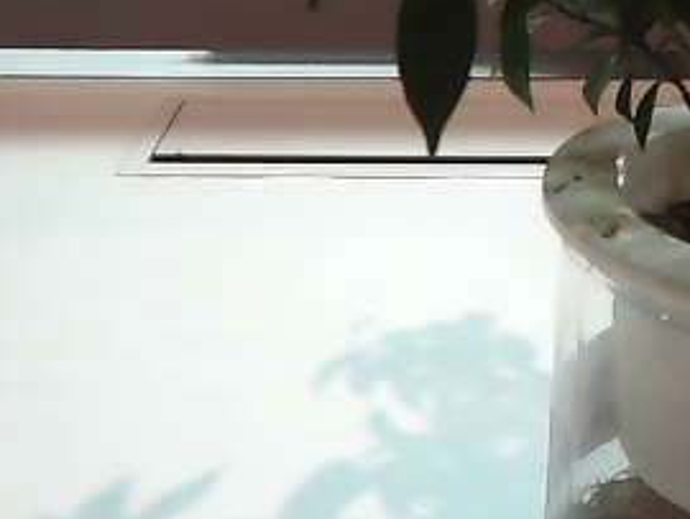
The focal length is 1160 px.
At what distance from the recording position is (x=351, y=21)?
72.4 cm

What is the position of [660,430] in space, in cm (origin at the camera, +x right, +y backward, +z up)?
(6.9, -25.1, -3.7)

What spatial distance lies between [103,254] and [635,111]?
1.050 ft

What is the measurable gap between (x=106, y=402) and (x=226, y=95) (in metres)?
0.329

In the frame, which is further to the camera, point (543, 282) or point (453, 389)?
point (543, 282)

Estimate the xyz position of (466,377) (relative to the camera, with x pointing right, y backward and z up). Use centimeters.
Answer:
(4.6, -43.7, -4.5)

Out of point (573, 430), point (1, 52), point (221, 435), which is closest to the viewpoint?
point (573, 430)

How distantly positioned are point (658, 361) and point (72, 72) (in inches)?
23.06

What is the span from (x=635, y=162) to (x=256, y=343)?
8.95 inches

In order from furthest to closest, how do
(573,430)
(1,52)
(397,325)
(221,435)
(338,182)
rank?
(1,52) > (338,182) > (397,325) > (221,435) > (573,430)

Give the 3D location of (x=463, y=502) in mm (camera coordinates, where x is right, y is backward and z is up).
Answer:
(38, -373, -78)

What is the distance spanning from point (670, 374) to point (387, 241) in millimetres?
306

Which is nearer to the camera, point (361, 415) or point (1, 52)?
point (361, 415)

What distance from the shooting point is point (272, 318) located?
1.573ft

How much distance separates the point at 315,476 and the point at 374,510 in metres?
0.026

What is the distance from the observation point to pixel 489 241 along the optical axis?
53.5 centimetres

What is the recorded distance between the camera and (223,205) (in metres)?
0.579

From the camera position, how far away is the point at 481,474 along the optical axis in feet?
1.262

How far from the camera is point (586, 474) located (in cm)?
27.7

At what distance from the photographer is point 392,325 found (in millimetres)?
472

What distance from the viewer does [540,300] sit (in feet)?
1.597

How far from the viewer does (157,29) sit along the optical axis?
73.8 centimetres

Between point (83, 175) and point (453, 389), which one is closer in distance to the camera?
point (453, 389)
